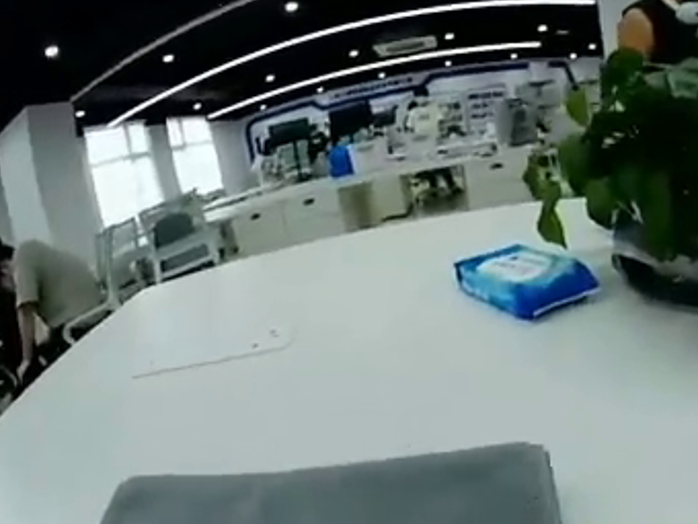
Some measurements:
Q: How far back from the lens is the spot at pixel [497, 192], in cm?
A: 241.0 cm
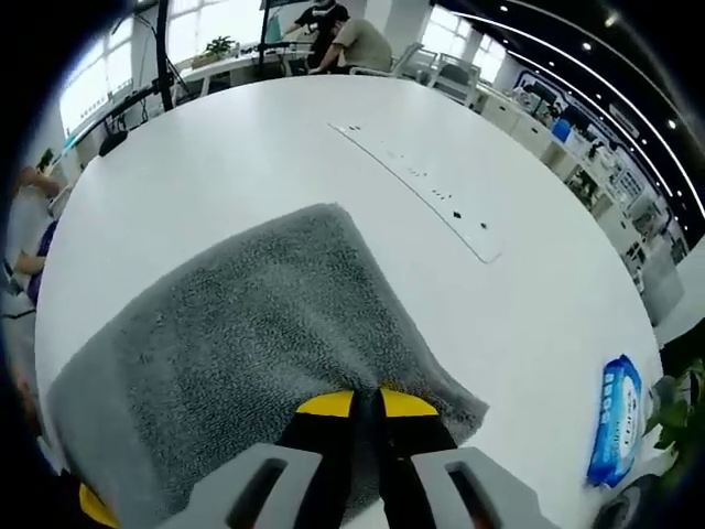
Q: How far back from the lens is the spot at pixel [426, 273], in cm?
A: 17.4 cm
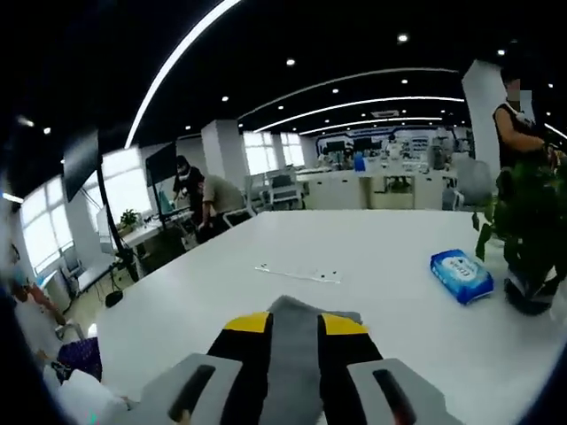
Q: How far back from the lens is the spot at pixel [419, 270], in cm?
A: 38.7 cm
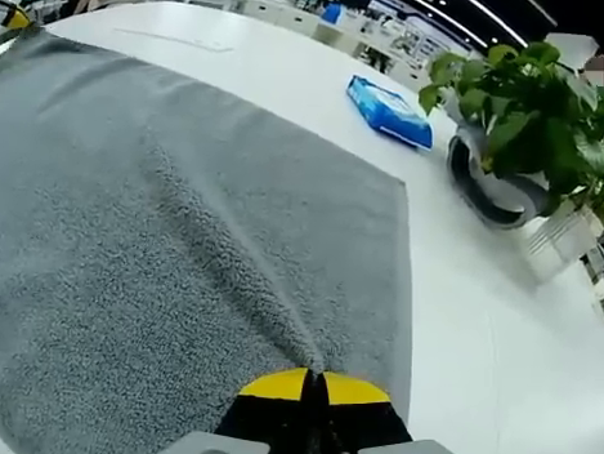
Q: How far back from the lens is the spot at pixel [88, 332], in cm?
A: 8.1 cm
